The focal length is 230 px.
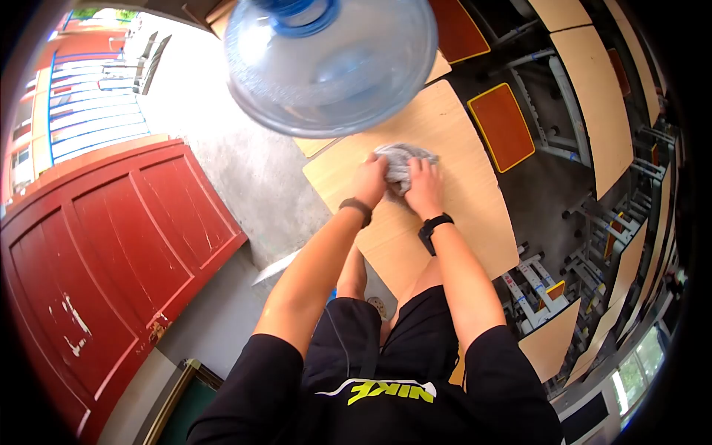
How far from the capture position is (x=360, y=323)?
2.009ft

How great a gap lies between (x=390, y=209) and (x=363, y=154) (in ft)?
0.56

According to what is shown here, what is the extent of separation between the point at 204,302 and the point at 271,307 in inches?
46.54

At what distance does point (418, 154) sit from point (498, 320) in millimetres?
410

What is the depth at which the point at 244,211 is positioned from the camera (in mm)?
1521

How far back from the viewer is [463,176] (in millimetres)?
542

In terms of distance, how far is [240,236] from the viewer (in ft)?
5.01

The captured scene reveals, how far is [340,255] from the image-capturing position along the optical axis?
38.0cm

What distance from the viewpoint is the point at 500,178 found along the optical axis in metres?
1.24

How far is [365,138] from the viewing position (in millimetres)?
547

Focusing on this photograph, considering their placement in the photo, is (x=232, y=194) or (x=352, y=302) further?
(x=232, y=194)

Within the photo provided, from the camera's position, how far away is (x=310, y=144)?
1.857 feet

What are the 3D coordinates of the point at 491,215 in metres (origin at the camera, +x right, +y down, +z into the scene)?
(0.417, -0.012, 0.565)

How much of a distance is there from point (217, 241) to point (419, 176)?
1.33 metres

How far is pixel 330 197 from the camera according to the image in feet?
2.04

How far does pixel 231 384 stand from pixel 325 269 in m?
0.22

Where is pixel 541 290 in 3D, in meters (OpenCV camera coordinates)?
(1.204, 0.438, 0.970)

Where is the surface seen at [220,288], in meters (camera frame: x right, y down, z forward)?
(-0.837, 0.451, 1.280)

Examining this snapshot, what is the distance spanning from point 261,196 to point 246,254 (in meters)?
0.51
